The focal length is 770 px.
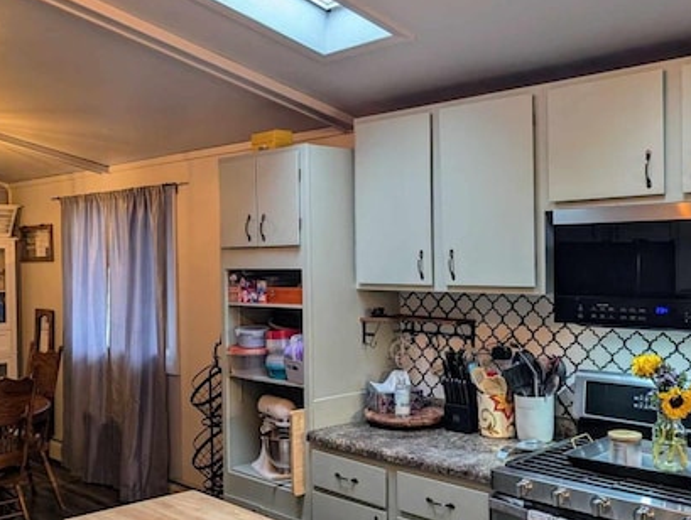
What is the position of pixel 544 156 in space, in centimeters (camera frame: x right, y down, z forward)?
(70, -37, 282)

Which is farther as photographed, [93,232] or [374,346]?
[93,232]

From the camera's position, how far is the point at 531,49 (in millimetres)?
2828

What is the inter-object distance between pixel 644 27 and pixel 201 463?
3.45 metres

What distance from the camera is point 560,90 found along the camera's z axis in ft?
9.10

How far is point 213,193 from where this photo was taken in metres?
4.57

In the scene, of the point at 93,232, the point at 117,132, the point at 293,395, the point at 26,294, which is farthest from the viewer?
the point at 26,294

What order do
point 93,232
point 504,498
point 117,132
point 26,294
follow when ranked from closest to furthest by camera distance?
1. point 504,498
2. point 117,132
3. point 93,232
4. point 26,294

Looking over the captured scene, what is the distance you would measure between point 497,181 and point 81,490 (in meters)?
3.74

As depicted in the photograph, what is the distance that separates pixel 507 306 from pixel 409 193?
634 millimetres

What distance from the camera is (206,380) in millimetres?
4537

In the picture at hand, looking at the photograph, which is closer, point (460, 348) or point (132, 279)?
point (460, 348)

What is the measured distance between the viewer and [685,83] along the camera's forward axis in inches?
98.2

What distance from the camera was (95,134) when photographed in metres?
4.56

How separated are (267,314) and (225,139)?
1.10 metres

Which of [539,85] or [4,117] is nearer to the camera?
[539,85]

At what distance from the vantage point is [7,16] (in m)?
3.06

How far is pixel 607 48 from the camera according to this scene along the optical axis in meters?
2.75

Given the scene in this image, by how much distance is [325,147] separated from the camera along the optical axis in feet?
10.9

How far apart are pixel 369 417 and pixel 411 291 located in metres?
0.57

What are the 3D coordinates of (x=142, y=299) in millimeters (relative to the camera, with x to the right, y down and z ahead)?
(-1304, 255, 4885)

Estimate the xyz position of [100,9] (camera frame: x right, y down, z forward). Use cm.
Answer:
(-92, -94, 285)

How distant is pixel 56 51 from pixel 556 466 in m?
2.65
